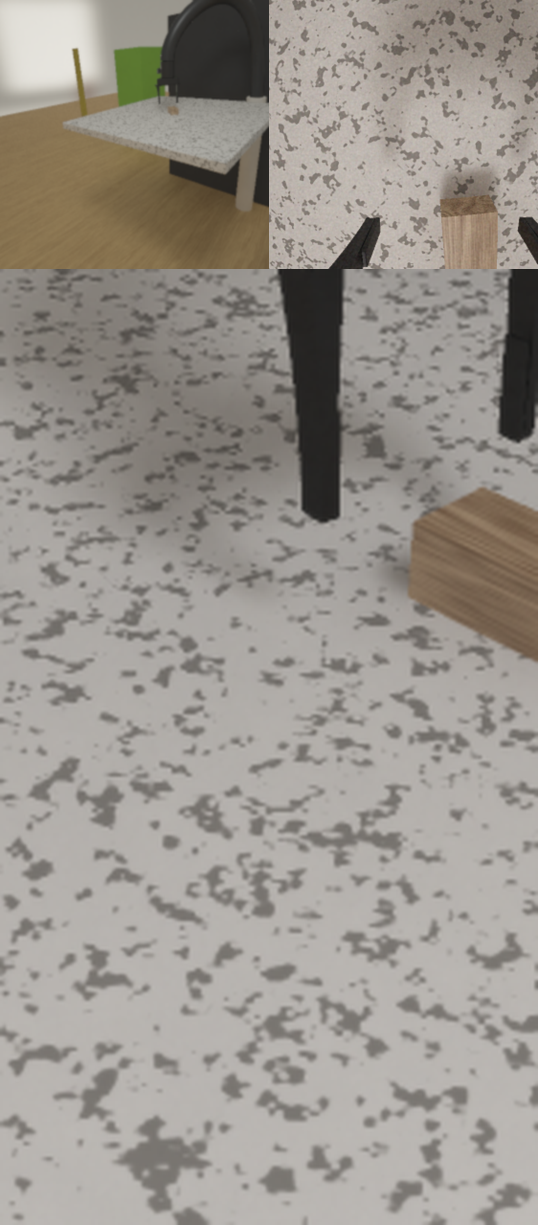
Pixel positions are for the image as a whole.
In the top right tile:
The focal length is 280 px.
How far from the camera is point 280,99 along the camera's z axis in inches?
7.03

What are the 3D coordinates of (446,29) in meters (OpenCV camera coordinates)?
(0.026, -0.065, 0.161)

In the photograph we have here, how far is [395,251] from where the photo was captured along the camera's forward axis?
7.45 inches

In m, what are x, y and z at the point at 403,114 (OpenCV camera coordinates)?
(0.000, -0.013, 0.172)

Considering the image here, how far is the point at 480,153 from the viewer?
171 mm

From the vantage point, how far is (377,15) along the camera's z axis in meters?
0.163

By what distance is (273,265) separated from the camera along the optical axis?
20.5 cm

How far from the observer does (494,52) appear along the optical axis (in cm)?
16.0

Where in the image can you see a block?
[469,244]

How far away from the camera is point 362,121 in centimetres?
17.5

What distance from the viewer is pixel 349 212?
0.614ft
